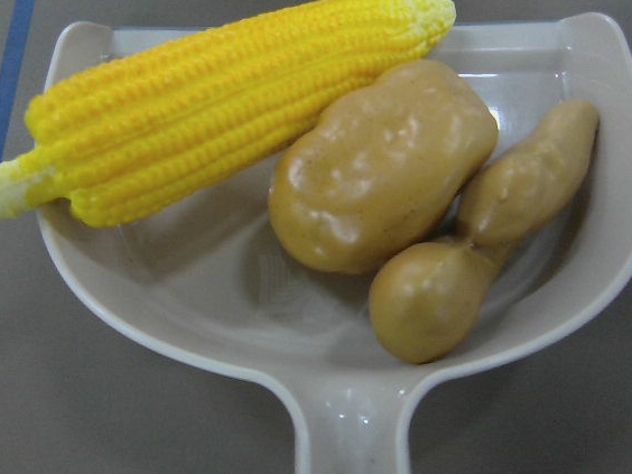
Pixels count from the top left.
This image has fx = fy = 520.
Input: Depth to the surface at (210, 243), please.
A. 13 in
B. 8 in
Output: B
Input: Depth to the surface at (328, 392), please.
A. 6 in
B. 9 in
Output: A
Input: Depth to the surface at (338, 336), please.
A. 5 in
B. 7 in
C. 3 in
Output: B
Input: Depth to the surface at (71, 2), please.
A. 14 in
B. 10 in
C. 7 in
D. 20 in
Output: B
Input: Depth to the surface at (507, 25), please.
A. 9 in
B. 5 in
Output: A
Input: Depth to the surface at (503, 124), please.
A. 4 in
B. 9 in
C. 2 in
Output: B
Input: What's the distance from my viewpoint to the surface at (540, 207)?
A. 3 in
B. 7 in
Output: B
